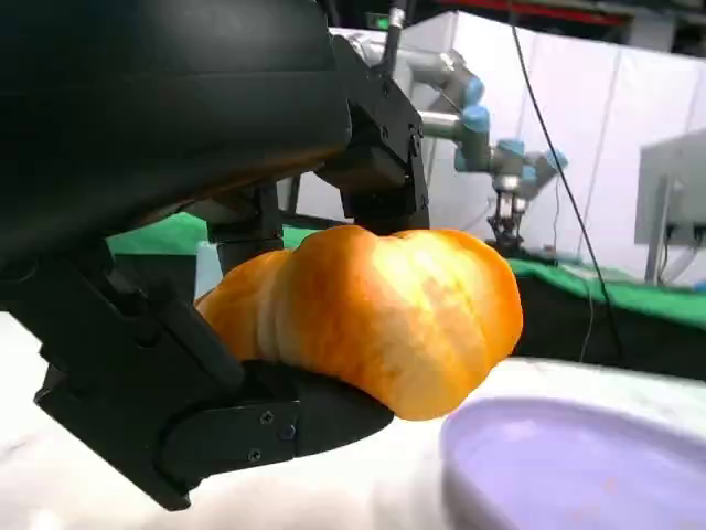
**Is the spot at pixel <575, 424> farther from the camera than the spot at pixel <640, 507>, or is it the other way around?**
spot at pixel <575, 424>

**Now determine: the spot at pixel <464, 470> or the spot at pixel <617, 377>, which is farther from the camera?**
spot at pixel <617, 377>

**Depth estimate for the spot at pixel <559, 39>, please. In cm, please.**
185.4

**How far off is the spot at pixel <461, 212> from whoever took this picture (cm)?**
184.9

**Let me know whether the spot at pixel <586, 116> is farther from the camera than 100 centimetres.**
Yes

